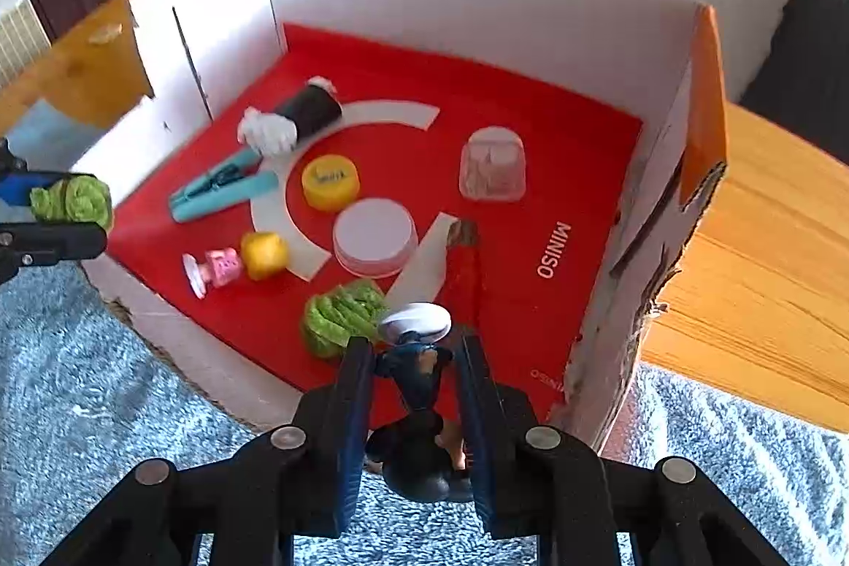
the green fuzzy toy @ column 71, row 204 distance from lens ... 15.6 centimeters
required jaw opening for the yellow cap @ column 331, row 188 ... 2.9 centimeters
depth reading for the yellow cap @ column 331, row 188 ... 22.4 centimeters
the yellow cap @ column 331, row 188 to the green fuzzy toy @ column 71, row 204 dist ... 12.8 centimeters
